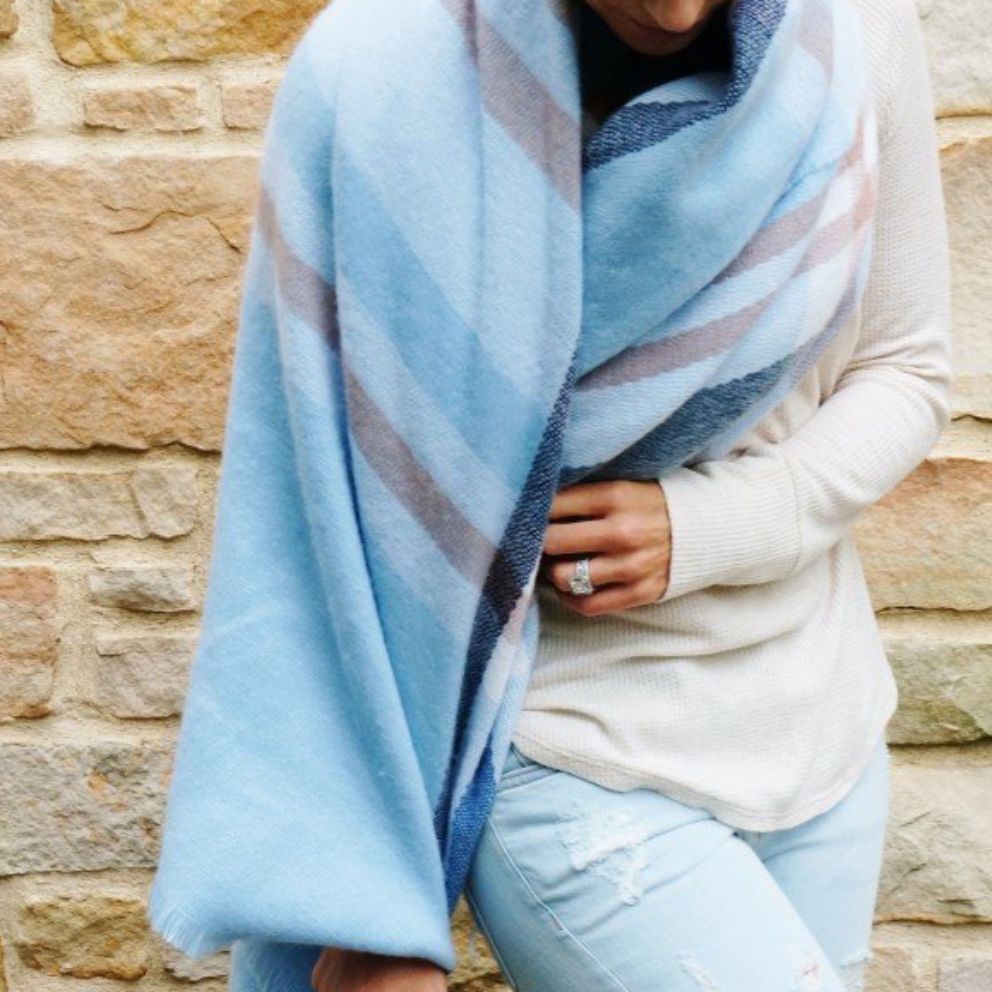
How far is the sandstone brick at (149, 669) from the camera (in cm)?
203.4
